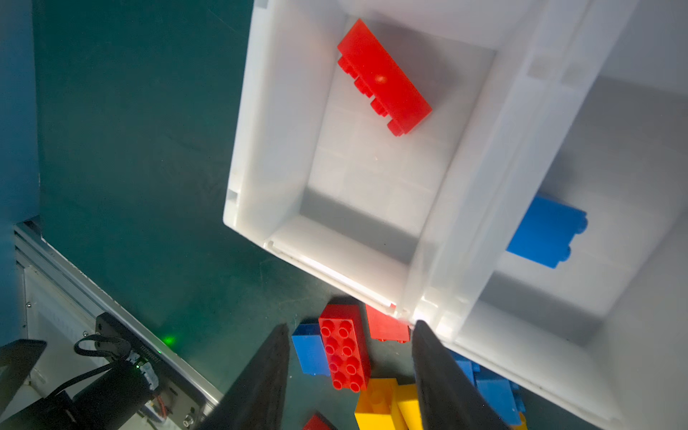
1. If the gripper always grabs whichever remaining object is closest to the camera, would it grab the yellow brick seen at (378, 414) later than the stored blue brick seen at (553, 221)?
yes
2. Looking from the camera, should the label 'the stored blue brick seen at (553, 221) is on the right of the yellow brick seen at (378, 414)' be rejected?
no
3. After giving the photo a quarter turn to the left, is the gripper below or above the stored blue brick seen at (553, 221)?
below
4. Scanning this photo from top to bottom, which of the stored blue brick seen at (553, 221) or the yellow brick seen at (378, 414) do you reach last?
the yellow brick
5. If an ultrasonic sensor beside the lens pinged both, which echo would return last: the stored blue brick seen at (553, 221) or the yellow brick seen at (378, 414)?
the yellow brick
